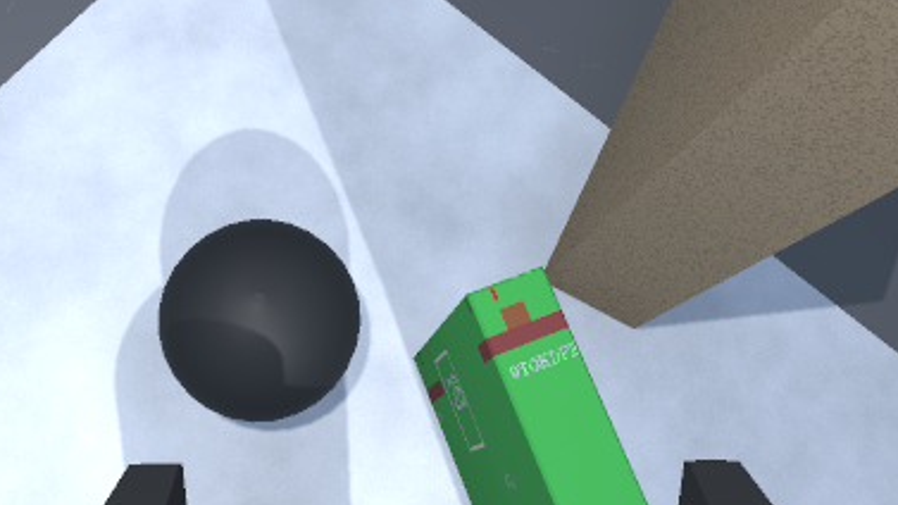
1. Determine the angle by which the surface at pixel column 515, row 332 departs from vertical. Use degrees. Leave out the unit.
90
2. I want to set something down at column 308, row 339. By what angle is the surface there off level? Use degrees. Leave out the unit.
36
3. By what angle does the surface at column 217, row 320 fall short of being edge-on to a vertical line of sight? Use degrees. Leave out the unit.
65
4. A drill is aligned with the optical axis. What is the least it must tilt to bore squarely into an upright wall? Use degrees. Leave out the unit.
73
